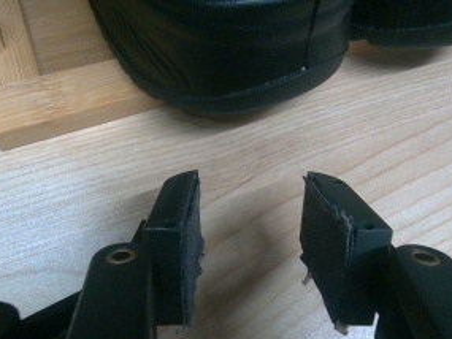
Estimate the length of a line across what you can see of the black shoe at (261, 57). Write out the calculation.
Actual span ≈ 7.7 cm
Edges: (118, 57), (341, 57)
Span in the image = 341 − 118 = 223 px
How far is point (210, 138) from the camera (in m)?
0.133
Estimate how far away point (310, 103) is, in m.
0.146
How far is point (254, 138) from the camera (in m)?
0.135
